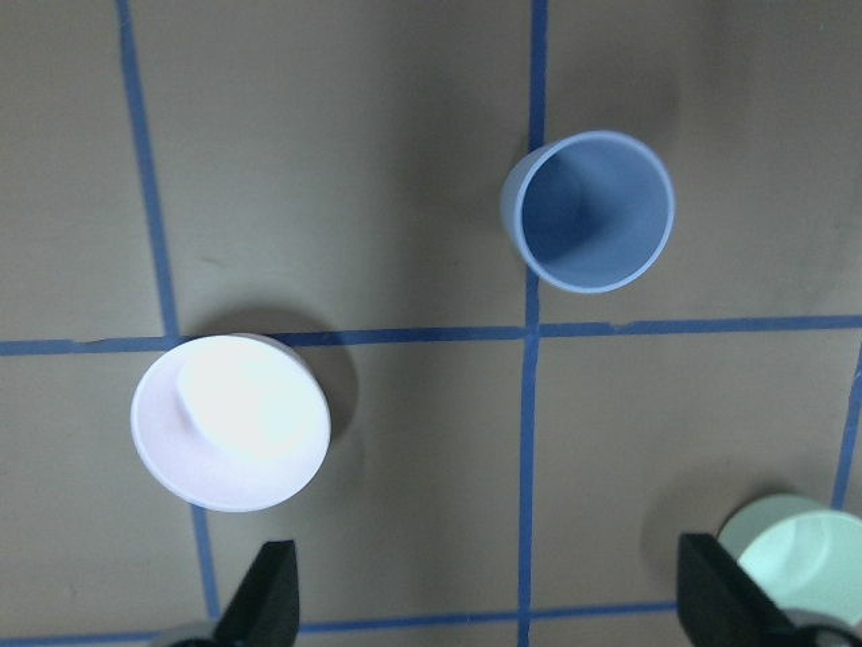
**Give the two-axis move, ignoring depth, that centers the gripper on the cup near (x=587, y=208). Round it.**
Right 8 cm and up 10 cm.

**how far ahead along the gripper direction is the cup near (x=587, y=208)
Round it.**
25 cm.

